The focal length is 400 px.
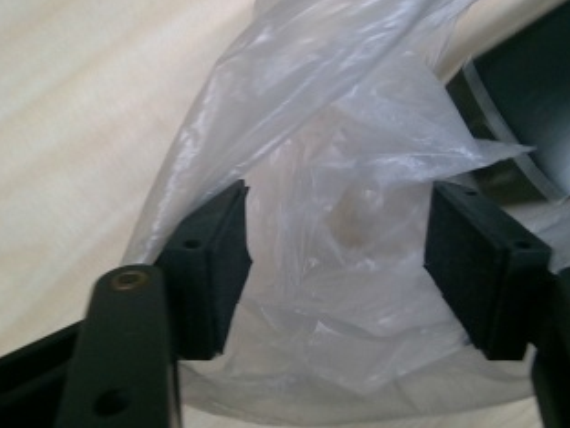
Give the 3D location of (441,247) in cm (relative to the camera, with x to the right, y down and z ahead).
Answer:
(4.0, 0.9, 9.9)

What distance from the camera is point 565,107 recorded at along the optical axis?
12.7cm

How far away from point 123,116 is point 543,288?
6.41 inches

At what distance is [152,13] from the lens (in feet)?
0.565

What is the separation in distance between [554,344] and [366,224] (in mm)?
97

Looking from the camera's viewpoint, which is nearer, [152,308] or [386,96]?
[152,308]

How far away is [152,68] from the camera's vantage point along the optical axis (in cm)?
17.1

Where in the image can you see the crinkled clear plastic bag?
[335,231]

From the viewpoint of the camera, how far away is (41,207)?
171 millimetres

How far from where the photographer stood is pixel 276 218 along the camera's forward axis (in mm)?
164

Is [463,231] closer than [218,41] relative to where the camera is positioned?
Yes

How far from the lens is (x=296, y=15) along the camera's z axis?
0.160 metres

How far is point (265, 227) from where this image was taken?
165 millimetres

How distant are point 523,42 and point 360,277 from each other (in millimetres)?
104

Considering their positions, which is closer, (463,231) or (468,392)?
(463,231)

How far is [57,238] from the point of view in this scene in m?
0.170

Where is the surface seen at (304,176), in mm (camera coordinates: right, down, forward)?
(8, -15, 164)
